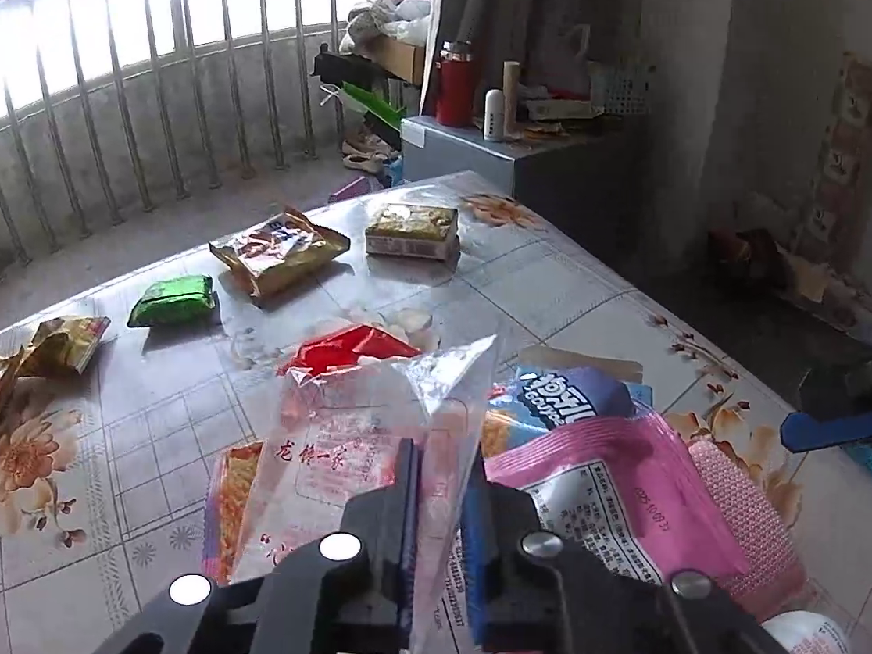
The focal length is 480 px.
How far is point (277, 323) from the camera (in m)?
0.347
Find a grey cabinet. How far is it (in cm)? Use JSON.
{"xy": [509, 150], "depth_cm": 83.4}
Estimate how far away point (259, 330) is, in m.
0.340
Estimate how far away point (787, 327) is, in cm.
106.0
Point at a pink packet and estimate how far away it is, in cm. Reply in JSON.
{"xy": [611, 486], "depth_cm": 15.7}
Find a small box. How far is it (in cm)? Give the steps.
Location: (413, 232)
Opposite edges: (367, 227), (457, 234)
Span in pixels = sqrt((457 - 367)^2 + (234 - 227)^2) = 90 px
Physical span: about 7.7 cm
Distance from the camera = focal length * physical span / span in pixels = 480 * 7.7 / 90 = 41.1 cm
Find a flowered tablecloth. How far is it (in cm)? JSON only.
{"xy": [134, 439], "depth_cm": 26.1}
